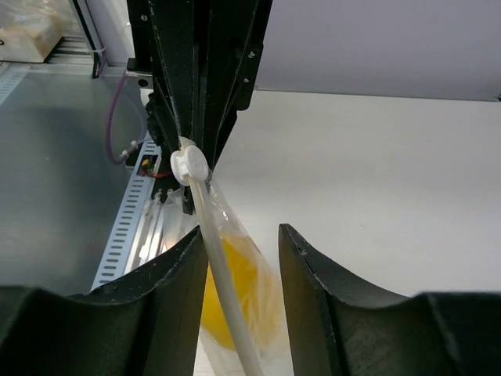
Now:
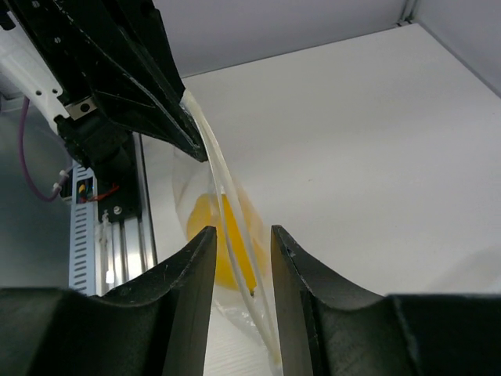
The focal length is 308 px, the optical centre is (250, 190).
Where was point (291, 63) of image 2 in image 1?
[374, 107]
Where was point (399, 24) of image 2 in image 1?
[499, 99]
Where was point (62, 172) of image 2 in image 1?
[133, 142]
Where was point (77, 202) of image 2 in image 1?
[138, 173]
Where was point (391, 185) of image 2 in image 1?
[445, 258]
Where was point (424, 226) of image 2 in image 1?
hidden
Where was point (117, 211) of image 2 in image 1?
[169, 194]
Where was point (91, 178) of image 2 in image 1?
[156, 156]
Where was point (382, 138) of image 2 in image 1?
[448, 207]
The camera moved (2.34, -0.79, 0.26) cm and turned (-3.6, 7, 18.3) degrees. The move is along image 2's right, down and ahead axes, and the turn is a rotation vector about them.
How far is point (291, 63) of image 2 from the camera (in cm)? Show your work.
Match in image 1: (374, 107)
Lens distortion: small
Without the rotation = (374, 107) rotated by (3.6, -7, -18.3) degrees = (301, 61)
Disparity in x = 301 − 291 = 10 px
Pixels from centre = 301 − 250 = 51 px
Depth = (focal length × move right − pixels from centre × move ahead) / disparity = (308 × 2.34 − 51 × 0.26) / 10 = (720.72 − 13.26) / 10 = 707.46 / 10 = 70.7 cm
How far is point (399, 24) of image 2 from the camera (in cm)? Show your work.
Match in image 1: (499, 99)
Lens distortion: small
Without the rotation = (499, 99) rotated by (3.6, -7, -18.3) degrees = (408, 21)
Disparity in x = 408 − 399 = 9 px, too small to triangulate
Depth by eye ≈ 79.9 cm
